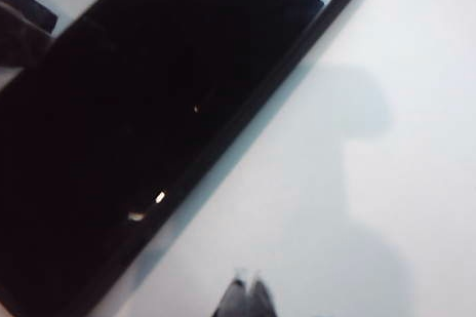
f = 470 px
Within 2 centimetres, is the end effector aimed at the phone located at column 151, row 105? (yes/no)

no

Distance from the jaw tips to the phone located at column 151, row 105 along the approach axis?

Close to 2.7 inches.

